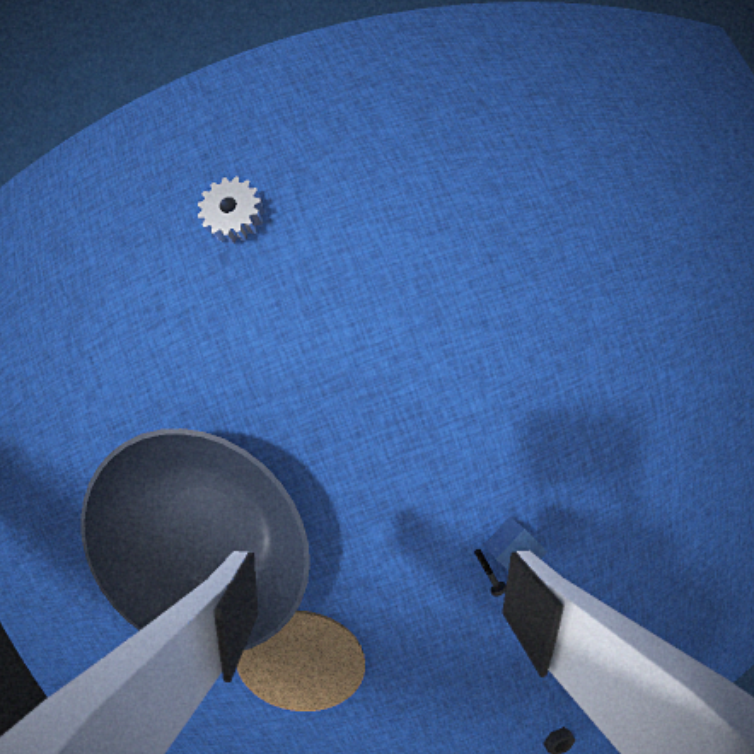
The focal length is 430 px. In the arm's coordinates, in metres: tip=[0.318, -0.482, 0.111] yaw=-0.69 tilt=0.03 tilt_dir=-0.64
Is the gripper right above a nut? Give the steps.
Nut: at (562, 746)
Going straight down, the gripper lands at: (362, 480)
Offset right in the picture ≈ 0.197 m
Offset up in the picture ≈ -0.270 m
Picture right, in the arm's axes = (cos(yaw), sin(yaw)) = (cos(-0.69), sin(-0.69)) = (0.771, -0.637)
Picture up, in the arm's axes = (-sin(yaw), cos(yaw)) = (0.637, 0.771)
Move = offset right × picture right + offset up × picture up = 0.197 × (0.771, -0.637) + (-0.270) × (0.637, 0.771) = (-0.020, -0.334) m
Target = tip + move = (0.318, -0.482) + (-0.020, -0.334) = (0.298, -0.816) m
Distance to move = √((-0.020)² + (-0.334)²) = 0.335 m
Lined up (within 0.02 m)? 0.335 ≥ 0.02, so no
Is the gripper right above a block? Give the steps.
Block: at (512, 541)
Going straight down, the gripper lands at: (362, 480)
Offset right in the picture ≈ 0.094 m
Offset up in the picture ≈ -0.035 m
Picture right, in the arm's axes = (cos(yaw), sin(yaw)) = (cos(-0.69), sin(-0.69)) = (0.771, -0.637)
Picture up, in the arm's axes = (-sin(yaw), cos(yaw)) = (0.637, 0.771)
Move = offset right × picture right + offset up × picture up = 0.094 × (0.771, -0.637) + (-0.035) × (0.637, 0.771) = (0.050, -0.087) m
Target = tip + move = (0.318, -0.482) + (0.050, -0.087) = (0.368, -0.569) m
Distance to move = √(0.050² + (-0.087)²) = 0.100 m
Lined up (within 0.02 m)? 0.100 ≥ 0.02, so no
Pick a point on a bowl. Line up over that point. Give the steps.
Bowl: at (190, 526)
Going straight down, the gripper lands at: (362, 480)
Offset right in the picture ≈ -0.114 m
Offset up in the picture ≈ -0.033 m
Picture right, in the arm's axes = (cos(yaw), sin(yaw)) = (cos(-0.69), sin(-0.69)) = (0.771, -0.637)
Picture up, in the arm's axes = (-sin(yaw), cos(yaw)) = (0.637, 0.771)
Move = offset right × picture right + offset up × picture up = -0.114 × (0.771, -0.637) + (-0.033) × (0.637, 0.771) = (-0.109, 0.047) m
Target = tip + move = (0.318, -0.482) + (-0.109, 0.047) = (0.209, -0.435) m
Distance to move = √((-0.109)² + 0.047²) = 0.119 m
Lined up to begin with (within 0.02 m)? 0.119 ≥ 0.02, so no
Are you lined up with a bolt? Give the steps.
Bolt: at (490, 574)
Going straight down, the gripper lands at: (362, 480)
Offset right in the picture ≈ 0.088 m
Offset up in the picture ≈ -0.066 m
Picture right, in the arm's axes = (cos(yaw), sin(yaw)) = (cos(-0.69), sin(-0.69)) = (0.771, -0.637)
Picture up, in the arm's axes = (-sin(yaw), cos(yaw)) = (0.637, 0.771)
Move = offset right × picture right + offset up × picture up = 0.088 × (0.771, -0.637) + (-0.066) × (0.637, 0.771) = (0.026, -0.107) m
Target = tip + move = (0.318, -0.482) + (0.026, -0.107) = (0.344, -0.589) m
Distance to move = √(0.026² + (-0.107)²) = 0.110 m
Lined up (within 0.02 m)? 0.110 ≥ 0.02, so no
